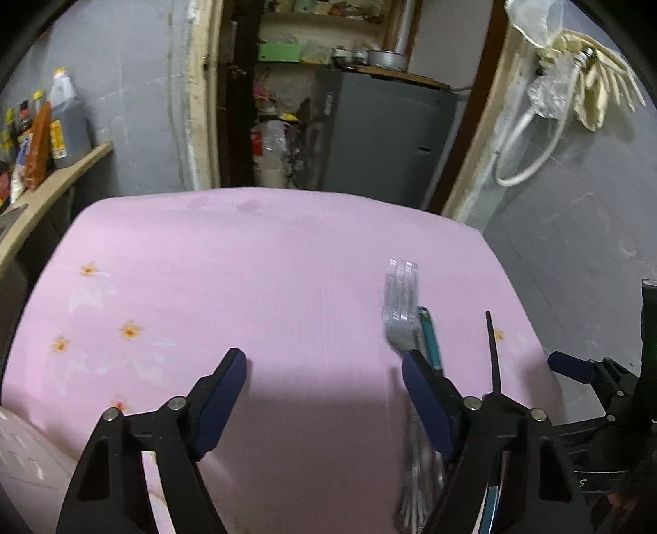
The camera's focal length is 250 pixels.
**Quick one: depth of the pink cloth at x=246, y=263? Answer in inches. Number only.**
6

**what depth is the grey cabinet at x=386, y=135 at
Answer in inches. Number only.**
31

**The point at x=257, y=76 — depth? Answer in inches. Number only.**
46

